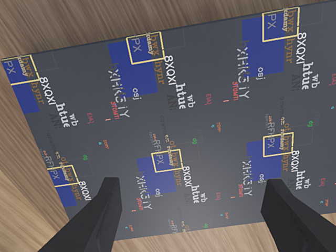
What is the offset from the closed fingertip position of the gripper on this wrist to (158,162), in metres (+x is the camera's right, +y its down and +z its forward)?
(-0.017, -0.007, 0.053)

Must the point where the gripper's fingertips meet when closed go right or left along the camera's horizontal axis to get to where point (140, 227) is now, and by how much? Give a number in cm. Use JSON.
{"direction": "left", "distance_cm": 3.3}

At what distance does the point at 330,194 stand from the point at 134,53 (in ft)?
0.553

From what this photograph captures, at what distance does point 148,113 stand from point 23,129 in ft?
0.356

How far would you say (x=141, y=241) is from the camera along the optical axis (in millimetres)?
229

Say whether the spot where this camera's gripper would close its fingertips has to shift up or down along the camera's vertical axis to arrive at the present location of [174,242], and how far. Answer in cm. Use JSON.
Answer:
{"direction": "down", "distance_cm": 8.4}

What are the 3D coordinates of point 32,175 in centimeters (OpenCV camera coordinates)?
(-11.6, 4.3, 19.8)

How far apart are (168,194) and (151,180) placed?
1.7 cm

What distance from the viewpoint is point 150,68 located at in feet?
0.438

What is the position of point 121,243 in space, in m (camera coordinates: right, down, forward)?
(-0.047, 0.117, 0.229)

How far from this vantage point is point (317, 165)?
0.160 metres

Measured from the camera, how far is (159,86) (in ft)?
0.451

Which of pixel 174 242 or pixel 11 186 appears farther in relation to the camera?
pixel 174 242

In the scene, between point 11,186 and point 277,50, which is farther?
point 11,186

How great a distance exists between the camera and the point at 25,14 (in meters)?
0.150

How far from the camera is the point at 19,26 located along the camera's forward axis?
15.3 centimetres

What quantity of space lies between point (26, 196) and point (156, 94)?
0.158m

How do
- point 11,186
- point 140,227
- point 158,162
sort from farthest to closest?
point 11,186 → point 140,227 → point 158,162

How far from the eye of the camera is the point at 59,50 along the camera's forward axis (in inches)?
5.10

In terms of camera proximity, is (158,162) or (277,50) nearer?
(277,50)

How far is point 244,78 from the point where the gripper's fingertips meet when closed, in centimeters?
7.5

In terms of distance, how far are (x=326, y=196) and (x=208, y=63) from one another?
132 mm

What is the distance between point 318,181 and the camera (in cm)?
16.4

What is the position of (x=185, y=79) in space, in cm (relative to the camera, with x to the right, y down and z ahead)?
(1.0, -2.7, 13.6)

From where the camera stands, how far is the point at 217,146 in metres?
0.153

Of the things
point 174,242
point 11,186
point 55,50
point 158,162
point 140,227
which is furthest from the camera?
point 174,242

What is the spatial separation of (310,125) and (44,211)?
22.8cm
